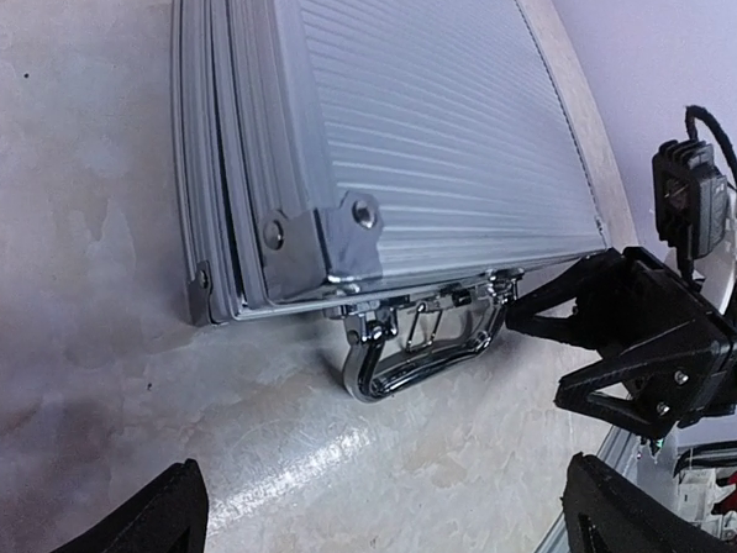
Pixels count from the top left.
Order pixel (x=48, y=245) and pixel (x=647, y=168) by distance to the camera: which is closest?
pixel (x=48, y=245)

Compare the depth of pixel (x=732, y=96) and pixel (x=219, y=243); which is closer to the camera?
pixel (x=219, y=243)

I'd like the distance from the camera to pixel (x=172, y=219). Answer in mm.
roughly 133 millimeters

